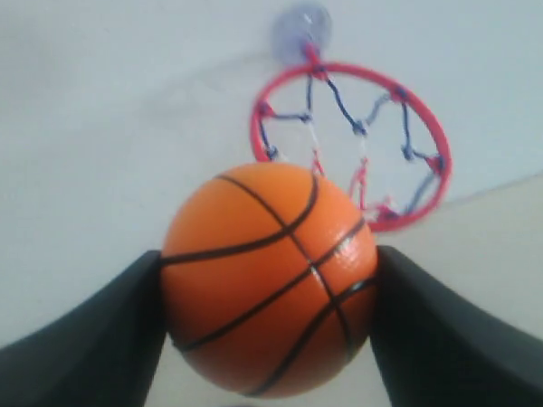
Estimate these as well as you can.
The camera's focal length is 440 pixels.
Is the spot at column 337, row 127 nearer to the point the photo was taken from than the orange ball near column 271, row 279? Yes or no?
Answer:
no
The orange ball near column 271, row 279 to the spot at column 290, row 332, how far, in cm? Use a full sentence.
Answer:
The 3D distance between the orange ball near column 271, row 279 and the spot at column 290, row 332 comes to 1.2 cm.
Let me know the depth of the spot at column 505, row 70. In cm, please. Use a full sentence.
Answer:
The spot at column 505, row 70 is at a depth of 34.8 cm.
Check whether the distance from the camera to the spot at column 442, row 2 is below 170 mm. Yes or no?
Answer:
no
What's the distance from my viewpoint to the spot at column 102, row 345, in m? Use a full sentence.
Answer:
Seen from the camera, the spot at column 102, row 345 lies at a depth of 0.073 m.
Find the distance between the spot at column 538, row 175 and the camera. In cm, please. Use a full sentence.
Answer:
The spot at column 538, row 175 appears at a camera distance of 53.5 cm.
